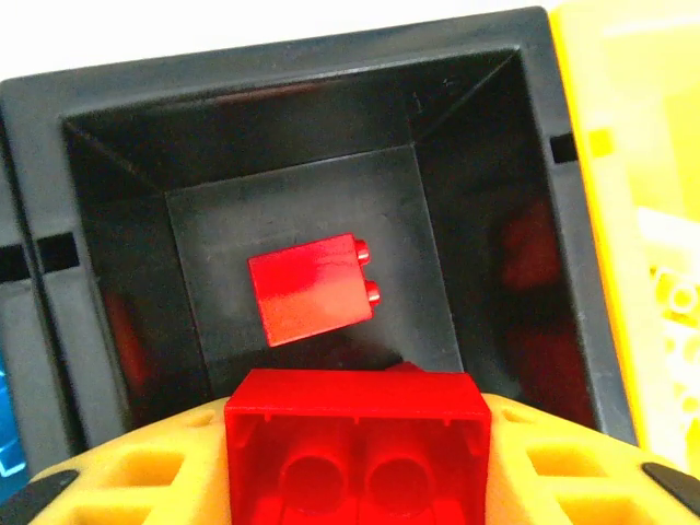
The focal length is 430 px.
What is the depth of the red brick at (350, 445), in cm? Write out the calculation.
Physical size: about 4.3 cm
Edge pixels: (226, 445), (489, 445)
Size in pixels = 489 - 226 = 263 px
Depth = focal length * physical size / size in pixels = 430 * 4.3 / 263 = 7.0 cm
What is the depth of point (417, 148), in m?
0.172
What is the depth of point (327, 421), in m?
0.075
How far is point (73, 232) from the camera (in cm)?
8.4
